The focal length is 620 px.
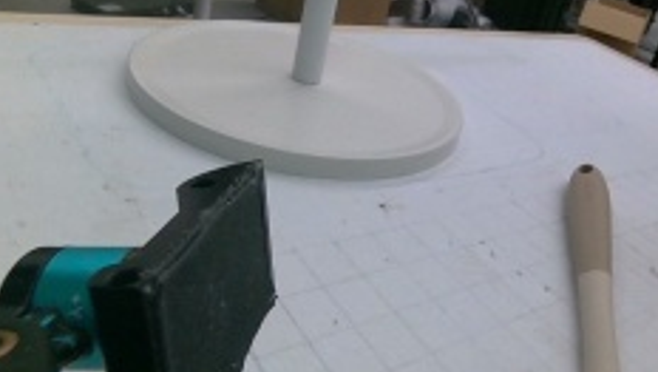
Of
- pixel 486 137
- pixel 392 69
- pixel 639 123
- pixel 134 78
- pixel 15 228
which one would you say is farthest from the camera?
pixel 639 123

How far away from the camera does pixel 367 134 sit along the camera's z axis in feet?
1.16

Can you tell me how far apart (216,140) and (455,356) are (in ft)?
0.54

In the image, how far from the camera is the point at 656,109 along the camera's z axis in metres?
0.54

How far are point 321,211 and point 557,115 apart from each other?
265 millimetres

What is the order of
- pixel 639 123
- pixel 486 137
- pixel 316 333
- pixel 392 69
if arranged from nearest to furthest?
pixel 316 333 → pixel 486 137 → pixel 392 69 → pixel 639 123

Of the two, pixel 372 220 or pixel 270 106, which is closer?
pixel 372 220

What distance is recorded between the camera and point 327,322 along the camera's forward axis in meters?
0.23

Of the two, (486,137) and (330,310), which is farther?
(486,137)

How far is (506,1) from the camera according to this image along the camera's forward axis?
124.85 inches

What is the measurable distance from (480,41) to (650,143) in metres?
0.22

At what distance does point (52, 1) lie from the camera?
2.27m

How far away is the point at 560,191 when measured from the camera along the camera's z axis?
360mm

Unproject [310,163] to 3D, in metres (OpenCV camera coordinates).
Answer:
(-0.008, -0.012, 0.320)

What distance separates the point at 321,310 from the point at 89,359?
166mm

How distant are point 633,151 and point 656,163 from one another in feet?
0.06

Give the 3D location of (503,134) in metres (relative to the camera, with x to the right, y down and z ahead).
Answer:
(0.122, -0.036, 0.418)

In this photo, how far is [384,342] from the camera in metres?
0.23

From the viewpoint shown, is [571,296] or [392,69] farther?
[392,69]

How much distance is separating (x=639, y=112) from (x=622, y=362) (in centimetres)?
36.0

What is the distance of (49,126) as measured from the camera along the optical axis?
1.050 feet

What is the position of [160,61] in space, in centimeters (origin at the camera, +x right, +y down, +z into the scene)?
(-9.8, -7.4, 38.4)

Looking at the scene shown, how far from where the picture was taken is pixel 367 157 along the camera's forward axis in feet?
1.07
